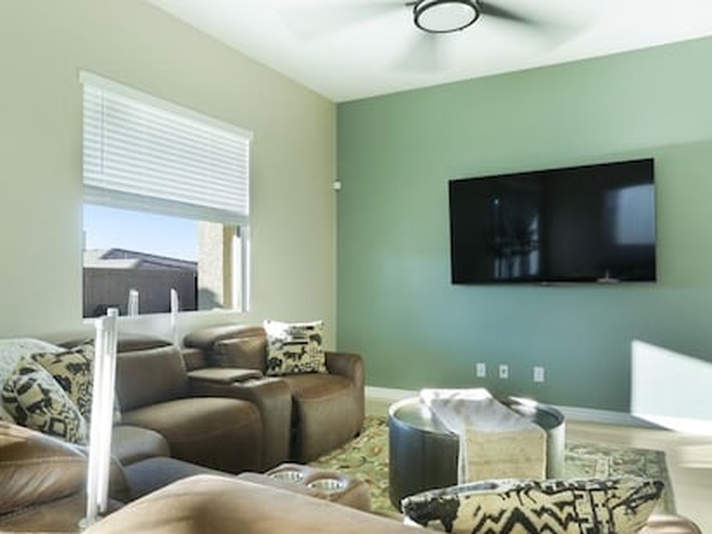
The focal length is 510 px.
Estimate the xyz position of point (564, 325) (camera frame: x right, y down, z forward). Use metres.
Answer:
(1.78, 0.51, 4.35)

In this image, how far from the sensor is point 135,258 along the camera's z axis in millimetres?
3496

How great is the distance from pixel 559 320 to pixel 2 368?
3918 mm

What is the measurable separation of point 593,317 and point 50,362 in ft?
12.7

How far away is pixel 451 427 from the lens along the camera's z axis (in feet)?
7.95

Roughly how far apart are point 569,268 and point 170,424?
129 inches

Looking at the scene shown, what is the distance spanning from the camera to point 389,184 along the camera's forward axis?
205 inches

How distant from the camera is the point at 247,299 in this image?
4.32 metres

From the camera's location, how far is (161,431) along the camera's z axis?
2.34 metres

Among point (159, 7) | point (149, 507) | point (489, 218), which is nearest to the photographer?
point (149, 507)

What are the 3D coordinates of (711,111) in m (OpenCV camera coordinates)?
(2.69, -1.17, 3.91)

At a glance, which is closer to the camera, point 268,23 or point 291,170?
point 268,23

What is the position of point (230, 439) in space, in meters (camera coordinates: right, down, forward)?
(-0.64, 0.89, 2.61)

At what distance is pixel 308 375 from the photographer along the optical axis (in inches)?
143

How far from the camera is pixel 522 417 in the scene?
2599 mm

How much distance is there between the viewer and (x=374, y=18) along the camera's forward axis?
3.58 m

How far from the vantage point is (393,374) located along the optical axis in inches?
200

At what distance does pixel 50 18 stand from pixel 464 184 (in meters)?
3.29

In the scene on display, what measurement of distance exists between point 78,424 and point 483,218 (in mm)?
3599

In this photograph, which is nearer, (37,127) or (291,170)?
(37,127)

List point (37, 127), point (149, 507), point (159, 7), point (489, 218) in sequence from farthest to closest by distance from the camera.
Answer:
point (489, 218) > point (159, 7) > point (37, 127) > point (149, 507)

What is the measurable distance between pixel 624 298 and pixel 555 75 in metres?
1.98

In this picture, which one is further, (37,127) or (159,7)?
(159,7)
